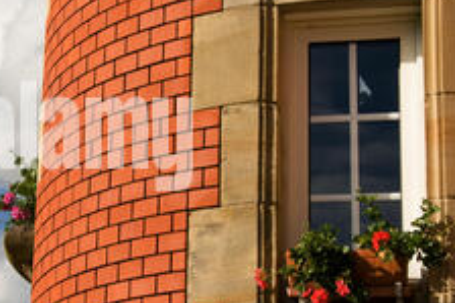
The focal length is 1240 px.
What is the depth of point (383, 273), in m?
6.508
